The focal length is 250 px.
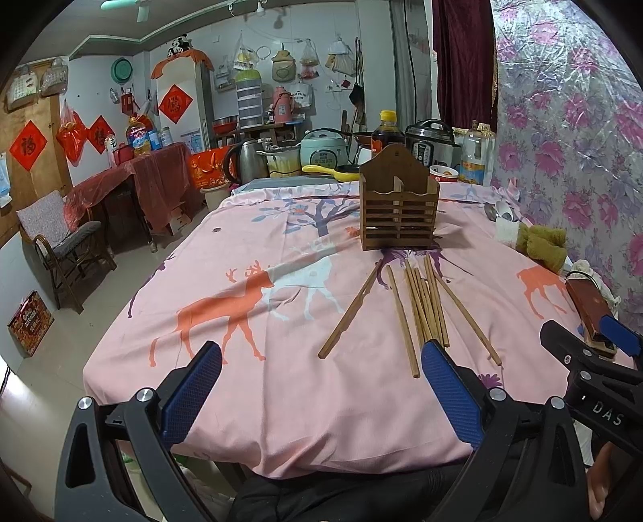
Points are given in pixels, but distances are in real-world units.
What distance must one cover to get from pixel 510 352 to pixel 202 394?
34.5 cm

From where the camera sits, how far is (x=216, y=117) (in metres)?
2.15

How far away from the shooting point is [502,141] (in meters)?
0.62

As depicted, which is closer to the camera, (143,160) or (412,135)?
(412,135)

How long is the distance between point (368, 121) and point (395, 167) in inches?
83.13

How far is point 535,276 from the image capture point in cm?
35.5

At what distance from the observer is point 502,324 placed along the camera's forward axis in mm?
286

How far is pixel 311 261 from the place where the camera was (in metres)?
0.44

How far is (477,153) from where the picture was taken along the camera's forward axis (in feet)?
2.55

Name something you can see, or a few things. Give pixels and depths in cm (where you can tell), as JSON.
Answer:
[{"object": "pink deer-print tablecloth", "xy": [281, 381], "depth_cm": 25.5}, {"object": "slatted wooden utensil holder", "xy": [397, 209], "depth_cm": 42.8}, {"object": "chair", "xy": [60, 240]}]

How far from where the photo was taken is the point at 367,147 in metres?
1.00

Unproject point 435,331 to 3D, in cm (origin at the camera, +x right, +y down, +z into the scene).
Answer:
(14.8, 7.6, 29.6)

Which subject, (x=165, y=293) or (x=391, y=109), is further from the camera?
(x=391, y=109)

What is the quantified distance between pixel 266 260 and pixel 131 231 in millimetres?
2435

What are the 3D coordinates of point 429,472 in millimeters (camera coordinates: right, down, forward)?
(105, 197, 167)

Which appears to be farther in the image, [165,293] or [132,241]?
[132,241]

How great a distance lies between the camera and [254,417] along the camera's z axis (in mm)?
217

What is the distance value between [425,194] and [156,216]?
6.063 feet
